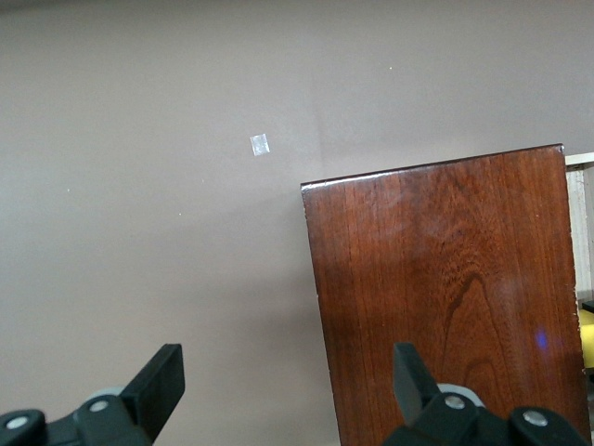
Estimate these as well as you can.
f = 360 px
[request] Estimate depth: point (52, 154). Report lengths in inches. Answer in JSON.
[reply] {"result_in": 22}
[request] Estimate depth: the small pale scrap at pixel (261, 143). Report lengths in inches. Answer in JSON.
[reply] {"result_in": 22}
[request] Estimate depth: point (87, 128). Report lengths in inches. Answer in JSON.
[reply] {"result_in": 22}
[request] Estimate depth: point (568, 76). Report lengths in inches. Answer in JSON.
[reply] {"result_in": 21}
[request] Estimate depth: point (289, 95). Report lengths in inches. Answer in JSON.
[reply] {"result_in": 22}
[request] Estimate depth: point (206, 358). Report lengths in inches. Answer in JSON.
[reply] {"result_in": 23}
